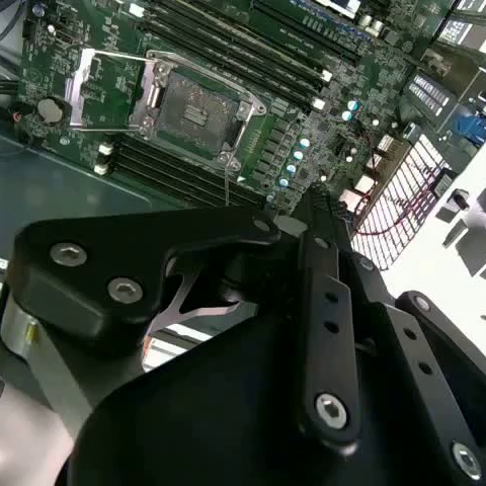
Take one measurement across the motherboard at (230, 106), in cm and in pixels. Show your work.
True span: about 31.7 cm
Edges: (20, 106), (397, 106)
Span in pixels = 397 - 20 = 377 px
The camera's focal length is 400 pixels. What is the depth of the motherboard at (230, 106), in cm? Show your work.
Depth = focal length * true span / span in pixels = 400 * 31.7 / 377 = 33.6 cm
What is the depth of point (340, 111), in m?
0.33
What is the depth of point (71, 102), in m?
0.28
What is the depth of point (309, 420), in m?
0.06
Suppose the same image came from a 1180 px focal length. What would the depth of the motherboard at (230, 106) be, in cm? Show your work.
Depth = focal length * true span / span in pixels = 1180 * 31.7 / 377 = 99.2 cm
